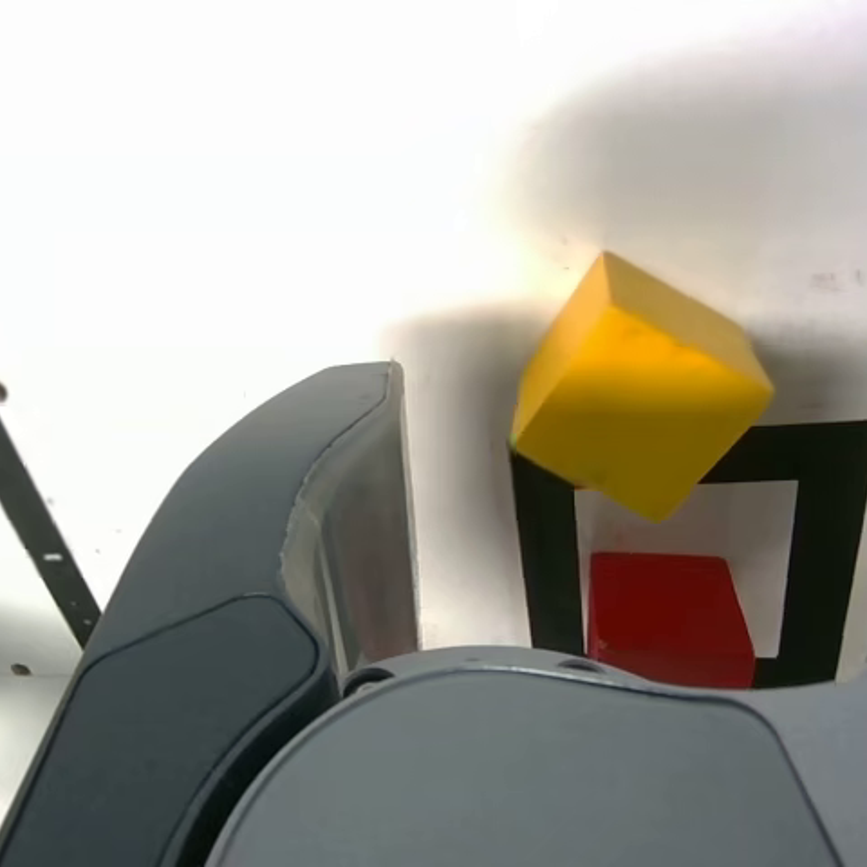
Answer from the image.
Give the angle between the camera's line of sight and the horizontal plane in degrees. Roughly 58°.
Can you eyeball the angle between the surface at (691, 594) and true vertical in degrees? Roughly 1°.
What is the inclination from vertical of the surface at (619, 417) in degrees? Roughly 89°.
